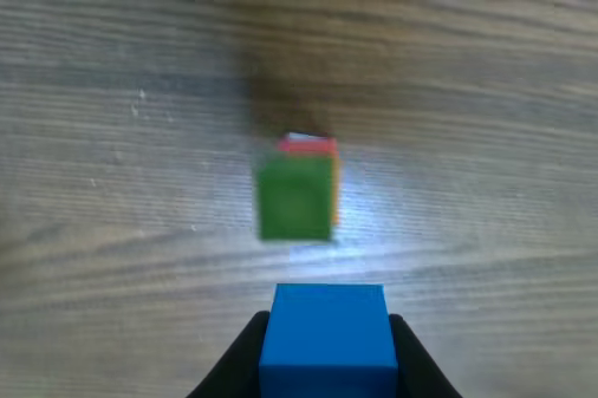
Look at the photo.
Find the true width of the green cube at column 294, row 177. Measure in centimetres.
roughly 2.2 centimetres
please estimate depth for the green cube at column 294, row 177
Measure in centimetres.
roughly 11.5 centimetres
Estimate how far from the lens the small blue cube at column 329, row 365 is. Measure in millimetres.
roughly 73 millimetres
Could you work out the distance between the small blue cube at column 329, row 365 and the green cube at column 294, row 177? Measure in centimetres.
roughly 5.9 centimetres
